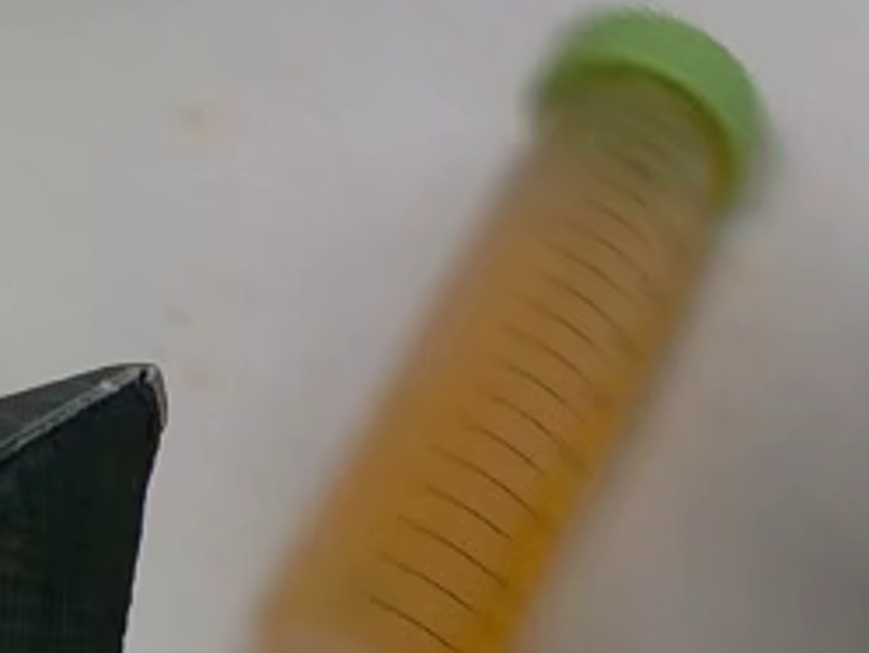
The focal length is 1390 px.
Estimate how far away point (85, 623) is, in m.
0.083
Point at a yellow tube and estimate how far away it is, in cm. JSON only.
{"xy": [500, 413], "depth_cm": 16.6}
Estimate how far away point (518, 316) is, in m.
0.176
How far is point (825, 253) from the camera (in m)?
0.207
